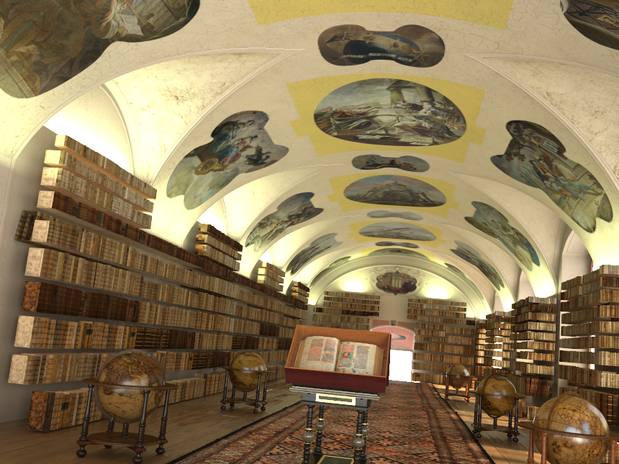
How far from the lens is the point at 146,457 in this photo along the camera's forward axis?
8.77 metres

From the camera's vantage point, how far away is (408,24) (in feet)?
37.3

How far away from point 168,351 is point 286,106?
22.4ft

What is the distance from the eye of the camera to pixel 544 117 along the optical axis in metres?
13.0

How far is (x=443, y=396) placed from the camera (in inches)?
1036

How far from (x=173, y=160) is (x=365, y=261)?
84.2ft

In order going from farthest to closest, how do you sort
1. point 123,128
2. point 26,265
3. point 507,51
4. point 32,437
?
point 123,128 → point 507,51 → point 26,265 → point 32,437

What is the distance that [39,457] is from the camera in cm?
815

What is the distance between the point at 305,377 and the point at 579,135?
8182 millimetres

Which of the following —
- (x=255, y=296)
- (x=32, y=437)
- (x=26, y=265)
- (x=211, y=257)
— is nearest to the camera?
(x=32, y=437)

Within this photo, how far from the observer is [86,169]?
11.4 meters

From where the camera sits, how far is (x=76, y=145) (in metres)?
11.0

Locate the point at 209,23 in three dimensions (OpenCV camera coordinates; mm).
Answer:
(-1706, -3548, 10914)

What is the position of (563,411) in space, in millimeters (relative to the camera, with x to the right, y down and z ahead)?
(3090, 2192, 7705)

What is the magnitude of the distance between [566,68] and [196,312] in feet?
37.1

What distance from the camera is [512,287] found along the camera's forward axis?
28367 millimetres

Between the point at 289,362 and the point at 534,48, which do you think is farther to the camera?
the point at 534,48

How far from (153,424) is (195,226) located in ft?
27.0

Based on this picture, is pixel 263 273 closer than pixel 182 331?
No

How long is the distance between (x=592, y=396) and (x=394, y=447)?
15.0ft

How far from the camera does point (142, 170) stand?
48.3ft

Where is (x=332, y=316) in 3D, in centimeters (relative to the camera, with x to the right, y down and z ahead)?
(136, 509, 3820)

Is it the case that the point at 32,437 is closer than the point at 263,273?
Yes
